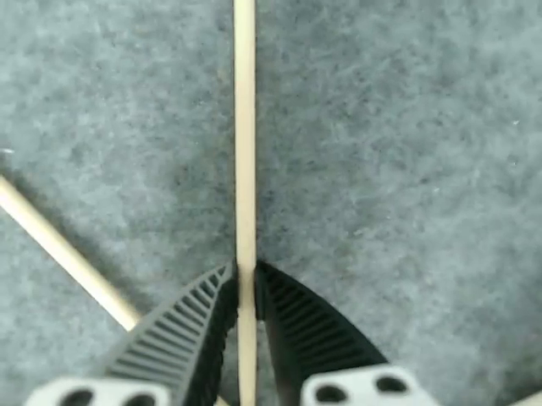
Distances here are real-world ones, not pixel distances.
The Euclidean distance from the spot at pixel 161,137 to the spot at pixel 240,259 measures 4.7 cm.
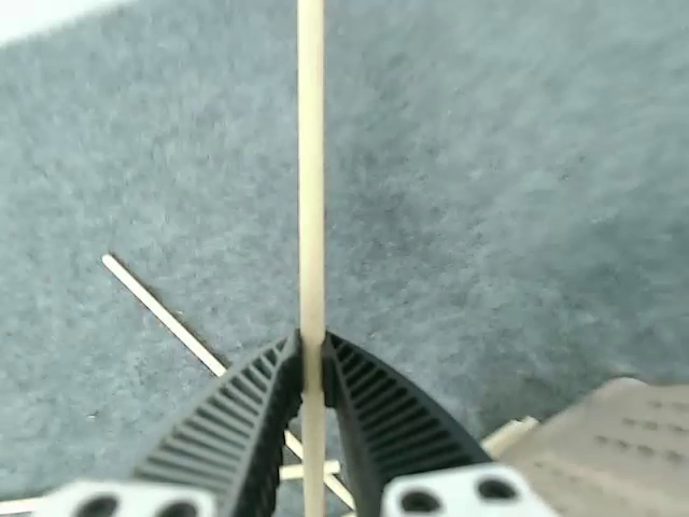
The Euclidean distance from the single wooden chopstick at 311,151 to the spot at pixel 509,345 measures 18.7 cm.
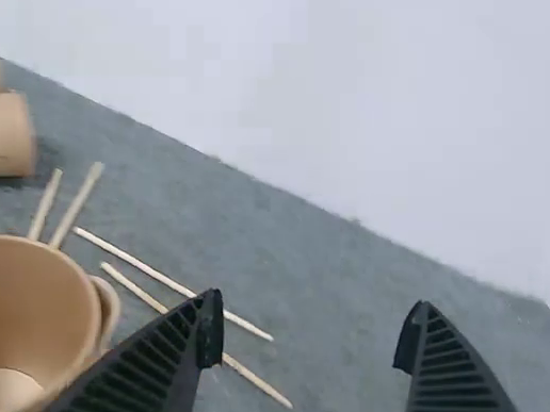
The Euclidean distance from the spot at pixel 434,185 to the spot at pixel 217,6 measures 30.8 cm.
